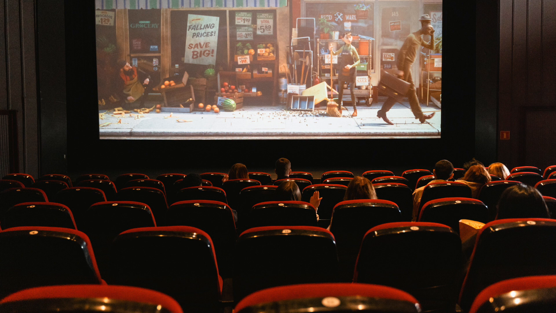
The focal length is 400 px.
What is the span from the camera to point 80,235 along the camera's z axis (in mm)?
1393

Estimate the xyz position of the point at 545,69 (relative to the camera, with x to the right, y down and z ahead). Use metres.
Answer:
(5.89, -1.92, 8.71)

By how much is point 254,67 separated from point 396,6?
3384 millimetres

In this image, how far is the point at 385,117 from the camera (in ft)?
29.5

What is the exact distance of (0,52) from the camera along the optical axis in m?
7.54

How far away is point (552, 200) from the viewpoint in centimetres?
245

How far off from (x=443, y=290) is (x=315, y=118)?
292 inches

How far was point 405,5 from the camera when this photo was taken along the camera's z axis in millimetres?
8703

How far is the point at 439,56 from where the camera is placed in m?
8.98

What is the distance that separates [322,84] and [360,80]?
850 mm

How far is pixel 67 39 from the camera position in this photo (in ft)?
28.9

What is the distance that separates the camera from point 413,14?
344 inches

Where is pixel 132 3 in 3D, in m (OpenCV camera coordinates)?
(-3.14, -3.31, 8.56)

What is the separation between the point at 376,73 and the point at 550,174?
4.77m

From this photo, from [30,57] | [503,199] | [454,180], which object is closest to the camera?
[503,199]

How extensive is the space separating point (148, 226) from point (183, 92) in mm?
6885

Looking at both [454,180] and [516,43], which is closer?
[454,180]

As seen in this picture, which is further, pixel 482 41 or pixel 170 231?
pixel 482 41

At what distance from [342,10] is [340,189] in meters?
6.03

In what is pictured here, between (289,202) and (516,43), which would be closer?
(289,202)

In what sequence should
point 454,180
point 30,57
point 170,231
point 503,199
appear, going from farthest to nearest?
1. point 30,57
2. point 454,180
3. point 503,199
4. point 170,231

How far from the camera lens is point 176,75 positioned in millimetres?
8719

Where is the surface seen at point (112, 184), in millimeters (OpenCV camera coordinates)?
(-1806, 305, 4316)
